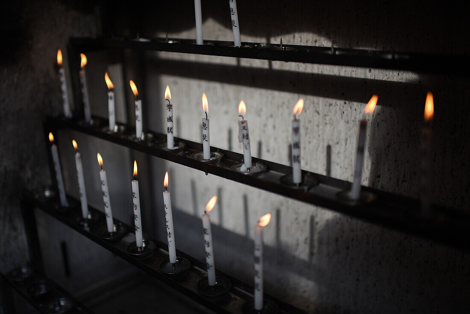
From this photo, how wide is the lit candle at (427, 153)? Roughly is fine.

10 millimetres.

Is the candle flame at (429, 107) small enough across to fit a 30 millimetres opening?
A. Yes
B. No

A. Yes

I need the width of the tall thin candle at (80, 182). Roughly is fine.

10 millimetres.

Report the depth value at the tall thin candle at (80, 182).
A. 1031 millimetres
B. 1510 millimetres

A. 1031 millimetres

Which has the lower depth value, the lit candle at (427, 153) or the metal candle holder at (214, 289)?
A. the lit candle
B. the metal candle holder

A. the lit candle

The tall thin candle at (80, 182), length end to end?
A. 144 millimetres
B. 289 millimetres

A. 144 millimetres

